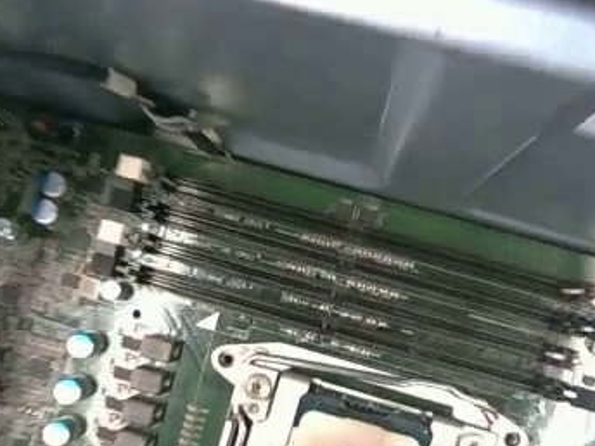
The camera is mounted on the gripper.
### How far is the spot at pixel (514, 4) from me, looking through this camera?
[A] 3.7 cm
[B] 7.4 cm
[B] 7.4 cm

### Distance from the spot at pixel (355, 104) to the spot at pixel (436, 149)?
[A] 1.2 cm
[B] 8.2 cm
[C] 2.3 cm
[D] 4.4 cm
[C] 2.3 cm

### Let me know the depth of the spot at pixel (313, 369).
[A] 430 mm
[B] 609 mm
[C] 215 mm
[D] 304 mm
[C] 215 mm

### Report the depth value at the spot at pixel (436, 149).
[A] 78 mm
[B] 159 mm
[B] 159 mm

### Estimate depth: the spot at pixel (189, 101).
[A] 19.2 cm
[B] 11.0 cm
[A] 19.2 cm

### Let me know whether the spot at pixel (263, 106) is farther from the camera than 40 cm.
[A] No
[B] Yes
[A] No

